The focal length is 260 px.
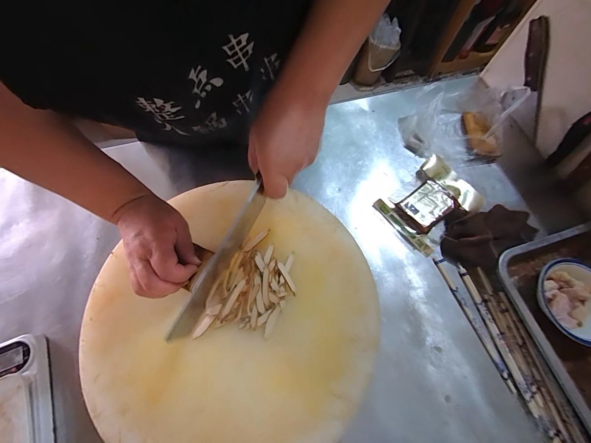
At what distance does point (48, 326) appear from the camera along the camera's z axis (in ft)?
1.31

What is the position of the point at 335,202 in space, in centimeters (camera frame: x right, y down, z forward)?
(8.0, -3.9, 51.7)

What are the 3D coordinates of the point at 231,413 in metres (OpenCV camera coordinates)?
(-0.080, 0.240, 0.323)

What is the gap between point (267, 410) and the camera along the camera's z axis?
32.4 centimetres

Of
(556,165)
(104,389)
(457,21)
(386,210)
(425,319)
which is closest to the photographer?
(104,389)

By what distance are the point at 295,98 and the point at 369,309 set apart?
11.64 inches

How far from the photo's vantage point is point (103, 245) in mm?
459

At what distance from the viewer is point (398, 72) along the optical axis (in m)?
1.73

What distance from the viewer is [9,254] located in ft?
1.46

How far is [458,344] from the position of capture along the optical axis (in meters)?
0.41

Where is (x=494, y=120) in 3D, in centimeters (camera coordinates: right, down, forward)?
(40.9, -20.7, 53.2)

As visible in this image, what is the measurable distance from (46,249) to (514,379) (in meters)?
0.79

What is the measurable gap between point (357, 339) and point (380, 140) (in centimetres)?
41.2

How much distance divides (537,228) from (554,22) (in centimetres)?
38.2

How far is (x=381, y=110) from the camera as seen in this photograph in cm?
59.5

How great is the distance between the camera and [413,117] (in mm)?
569

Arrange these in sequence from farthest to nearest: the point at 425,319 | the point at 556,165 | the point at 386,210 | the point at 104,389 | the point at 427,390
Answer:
the point at 556,165 → the point at 386,210 → the point at 425,319 → the point at 427,390 → the point at 104,389

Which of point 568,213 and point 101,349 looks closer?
point 101,349

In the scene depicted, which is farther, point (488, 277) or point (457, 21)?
point (457, 21)

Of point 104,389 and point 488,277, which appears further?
point 488,277

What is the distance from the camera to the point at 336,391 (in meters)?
0.33

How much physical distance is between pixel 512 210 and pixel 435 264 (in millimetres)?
197

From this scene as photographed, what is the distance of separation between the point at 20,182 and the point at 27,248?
0.443 feet
